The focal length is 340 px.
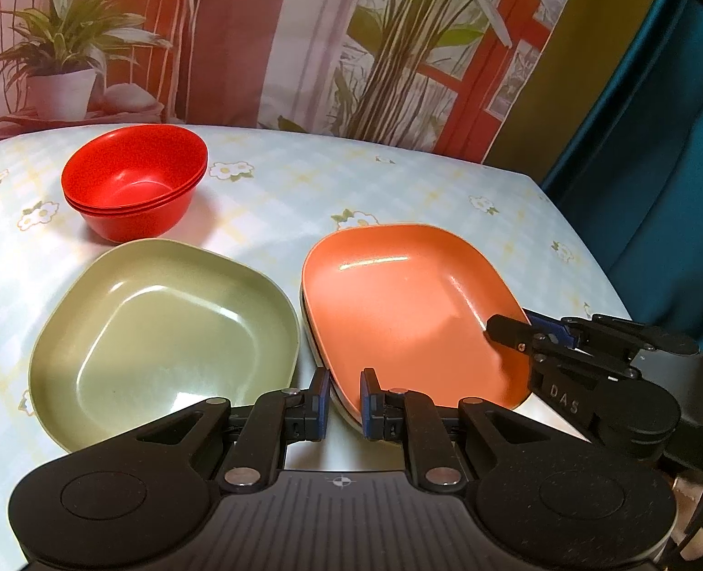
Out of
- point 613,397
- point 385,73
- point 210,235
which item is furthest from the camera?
point 385,73

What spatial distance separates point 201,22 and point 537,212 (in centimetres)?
57.4

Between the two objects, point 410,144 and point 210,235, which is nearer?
point 210,235

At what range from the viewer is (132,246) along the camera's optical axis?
0.19 m

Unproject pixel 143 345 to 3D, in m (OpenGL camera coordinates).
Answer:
(-0.129, -0.037, -0.181)

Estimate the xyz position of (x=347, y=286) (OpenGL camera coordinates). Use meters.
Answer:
(-0.003, -0.001, -0.222)

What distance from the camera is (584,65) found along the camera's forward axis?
0.45m

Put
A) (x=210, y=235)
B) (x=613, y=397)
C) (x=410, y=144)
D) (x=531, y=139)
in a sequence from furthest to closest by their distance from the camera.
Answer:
1. (x=531, y=139)
2. (x=410, y=144)
3. (x=210, y=235)
4. (x=613, y=397)

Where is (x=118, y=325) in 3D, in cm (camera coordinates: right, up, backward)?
(-14.9, -2.5, -18.1)

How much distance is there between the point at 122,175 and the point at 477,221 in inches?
15.32

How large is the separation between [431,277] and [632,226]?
0.43 m

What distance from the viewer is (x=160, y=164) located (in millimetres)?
255

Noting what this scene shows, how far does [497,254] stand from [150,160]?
0.37 meters

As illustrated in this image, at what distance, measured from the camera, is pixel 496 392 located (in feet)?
0.65

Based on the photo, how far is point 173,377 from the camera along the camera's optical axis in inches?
7.01

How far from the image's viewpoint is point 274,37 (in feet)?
1.21

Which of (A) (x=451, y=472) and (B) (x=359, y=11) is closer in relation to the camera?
(A) (x=451, y=472)

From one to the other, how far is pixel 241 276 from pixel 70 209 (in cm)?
19.9

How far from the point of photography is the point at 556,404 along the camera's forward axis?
14.8 cm

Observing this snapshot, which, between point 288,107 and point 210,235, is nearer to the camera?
point 210,235

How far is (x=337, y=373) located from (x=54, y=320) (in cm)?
17.4

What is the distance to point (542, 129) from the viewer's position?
0.58 meters

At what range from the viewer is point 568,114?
556 mm
